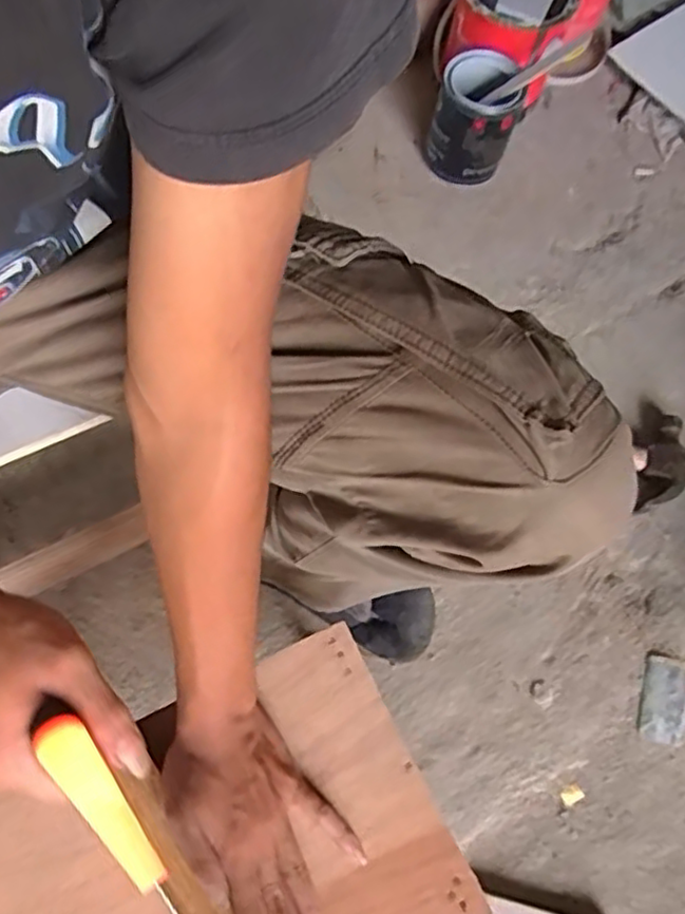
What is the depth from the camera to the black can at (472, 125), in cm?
92.4
